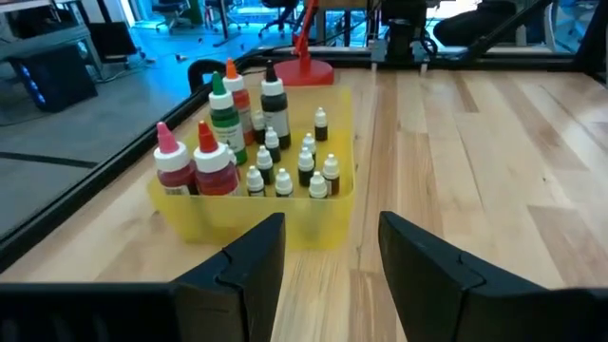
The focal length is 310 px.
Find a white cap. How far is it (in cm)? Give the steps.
Position in the image: (172, 161)
Edges: (156, 162), (187, 153)
Apparent span = sqrt((187 - 156)**2 + (162 - 153)**2) = 32 px
True span ~ 2.5 cm
Depth = focal length * true span / apparent span = 310 * 2.5 / 32 = 24.2 cm
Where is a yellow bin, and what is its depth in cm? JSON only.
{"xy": [210, 218], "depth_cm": 26.9}
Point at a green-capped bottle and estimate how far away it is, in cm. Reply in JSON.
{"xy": [224, 114], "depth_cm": 36.1}
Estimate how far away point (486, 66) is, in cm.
64.9
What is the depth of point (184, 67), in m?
3.561
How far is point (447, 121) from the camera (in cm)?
47.9
